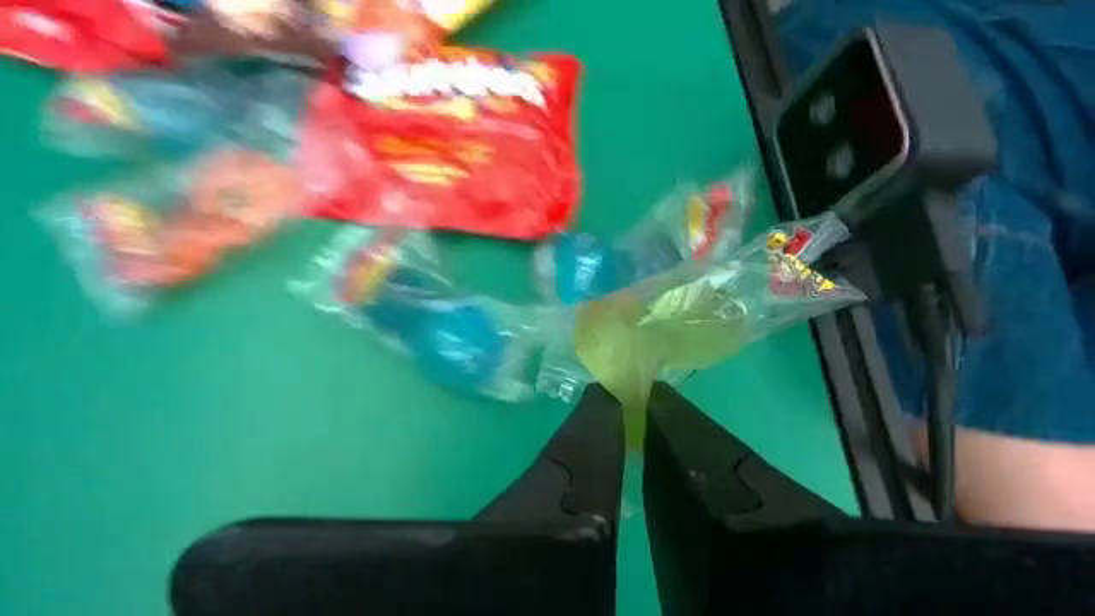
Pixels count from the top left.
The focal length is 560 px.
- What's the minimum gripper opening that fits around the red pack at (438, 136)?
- About 7.9 centimetres, judging by the image.
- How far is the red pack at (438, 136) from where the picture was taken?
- It's about 16.0 centimetres away.
